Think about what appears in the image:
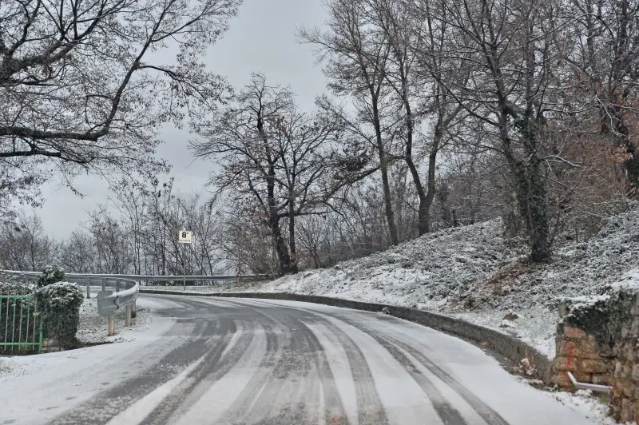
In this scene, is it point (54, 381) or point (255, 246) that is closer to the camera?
point (54, 381)

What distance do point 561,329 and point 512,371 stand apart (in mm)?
1329

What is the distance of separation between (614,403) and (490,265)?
38.9 ft

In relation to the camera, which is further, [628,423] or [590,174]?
[590,174]

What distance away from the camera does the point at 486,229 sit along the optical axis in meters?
21.7

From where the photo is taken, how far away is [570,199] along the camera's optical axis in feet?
43.1

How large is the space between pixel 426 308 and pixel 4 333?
10.2 meters

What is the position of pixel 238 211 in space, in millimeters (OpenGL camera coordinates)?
(-5036, 74, -32031)

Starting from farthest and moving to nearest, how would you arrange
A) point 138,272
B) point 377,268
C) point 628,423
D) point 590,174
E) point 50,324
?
point 138,272 → point 377,268 → point 590,174 → point 50,324 → point 628,423

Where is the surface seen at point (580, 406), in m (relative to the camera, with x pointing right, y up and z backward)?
(2.76, -2.05, -5.46)

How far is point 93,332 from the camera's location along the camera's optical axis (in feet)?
38.3

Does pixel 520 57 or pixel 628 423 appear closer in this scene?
pixel 628 423

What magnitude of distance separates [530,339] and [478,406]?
266 centimetres

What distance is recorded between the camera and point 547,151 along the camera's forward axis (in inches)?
526

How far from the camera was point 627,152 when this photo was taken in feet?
45.0

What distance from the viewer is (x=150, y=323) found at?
12.5 m

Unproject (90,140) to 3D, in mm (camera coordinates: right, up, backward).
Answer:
(-6771, 2139, -15258)

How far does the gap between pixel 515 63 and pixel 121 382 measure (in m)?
13.1

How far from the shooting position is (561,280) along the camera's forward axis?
10852mm

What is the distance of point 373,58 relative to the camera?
87.0 ft

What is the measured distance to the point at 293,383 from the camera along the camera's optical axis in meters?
6.46

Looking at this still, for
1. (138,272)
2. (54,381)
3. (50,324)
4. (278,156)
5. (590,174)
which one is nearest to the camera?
(54,381)

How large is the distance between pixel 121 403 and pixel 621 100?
46.1 ft
